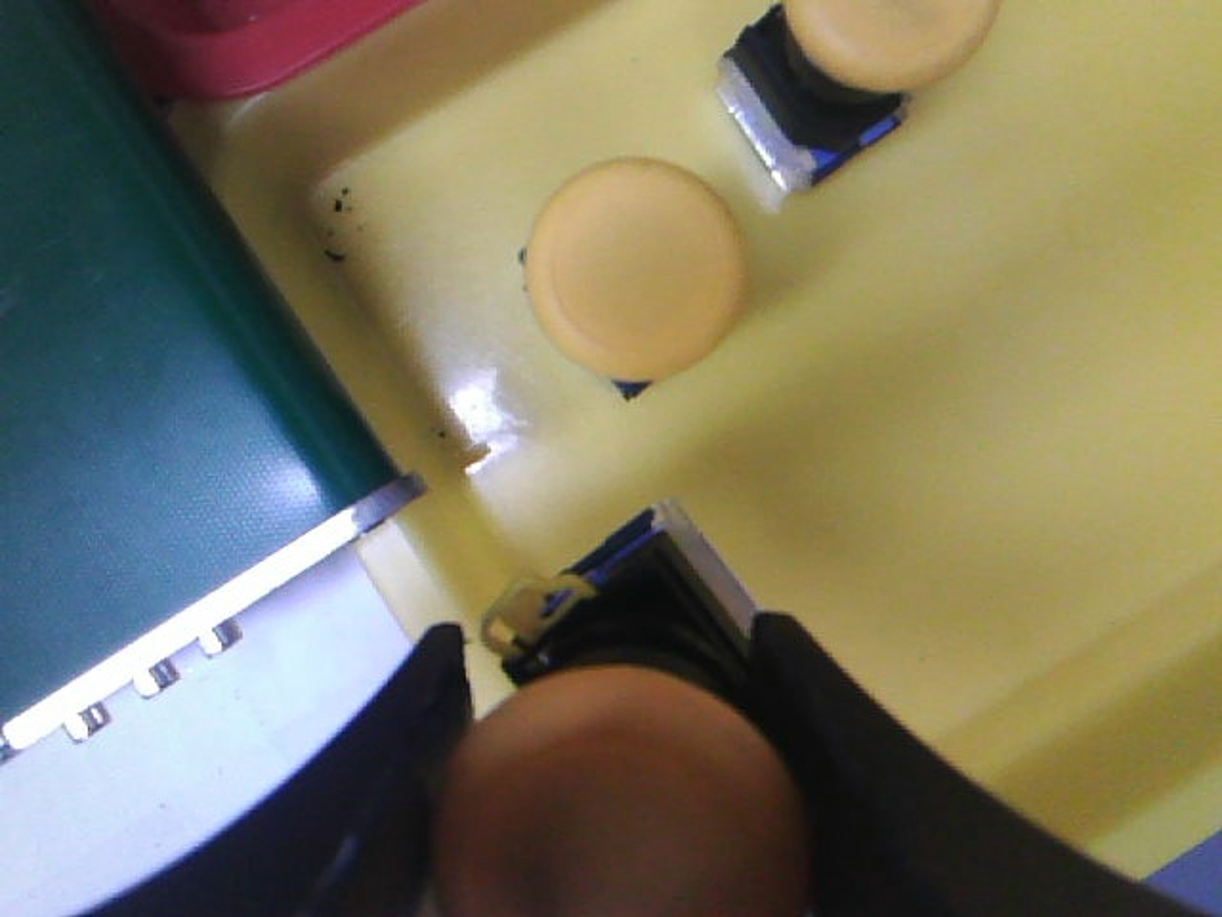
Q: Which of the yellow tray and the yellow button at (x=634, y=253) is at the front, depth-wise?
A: The yellow button.
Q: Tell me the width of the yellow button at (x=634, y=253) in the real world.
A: 3.9 centimetres.
